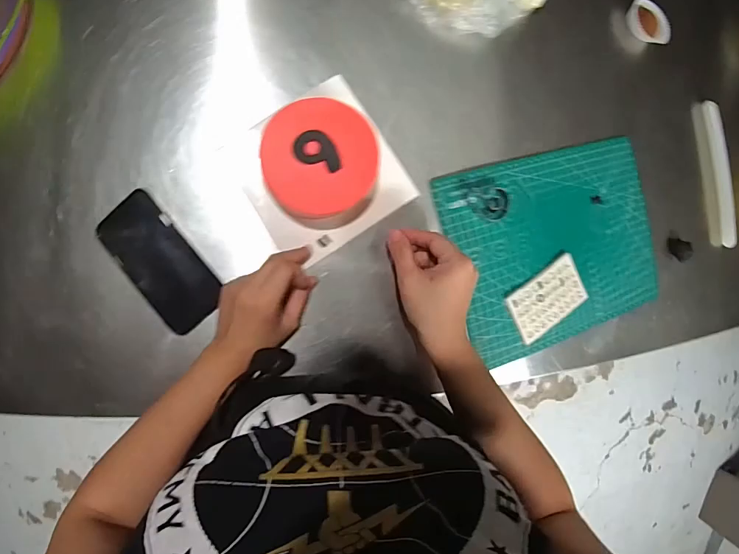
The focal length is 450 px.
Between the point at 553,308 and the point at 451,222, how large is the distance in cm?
16.6

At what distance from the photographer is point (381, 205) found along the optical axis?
46.2 cm

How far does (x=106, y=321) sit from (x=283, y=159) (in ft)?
0.801

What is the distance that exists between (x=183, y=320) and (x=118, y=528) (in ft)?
0.713

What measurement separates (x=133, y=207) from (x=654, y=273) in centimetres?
65.1

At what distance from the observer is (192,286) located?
420mm

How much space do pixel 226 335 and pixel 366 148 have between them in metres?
0.215

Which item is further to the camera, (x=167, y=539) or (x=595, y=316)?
(x=595, y=316)

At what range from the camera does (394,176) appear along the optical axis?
45.9 centimetres

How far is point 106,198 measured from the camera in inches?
15.96

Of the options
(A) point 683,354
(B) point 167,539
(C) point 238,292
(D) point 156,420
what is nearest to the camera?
(B) point 167,539

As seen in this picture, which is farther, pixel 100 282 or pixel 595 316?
pixel 595 316

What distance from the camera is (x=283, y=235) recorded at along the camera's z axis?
443mm

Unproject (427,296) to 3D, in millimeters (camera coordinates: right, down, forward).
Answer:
(51, 17, 395)

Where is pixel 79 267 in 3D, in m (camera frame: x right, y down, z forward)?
(-0.302, -0.011, 0.402)

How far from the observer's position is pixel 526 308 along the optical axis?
19.53 inches

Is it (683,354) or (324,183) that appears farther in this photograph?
(683,354)

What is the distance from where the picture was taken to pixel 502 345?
0.501 meters

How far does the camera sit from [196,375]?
375 mm

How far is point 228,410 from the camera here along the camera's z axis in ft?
1.234

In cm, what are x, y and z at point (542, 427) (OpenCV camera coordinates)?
(63.1, 53.7, 148.2)

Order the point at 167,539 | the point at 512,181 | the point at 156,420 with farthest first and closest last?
the point at 512,181 → the point at 156,420 → the point at 167,539

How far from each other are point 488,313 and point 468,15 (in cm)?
33.5
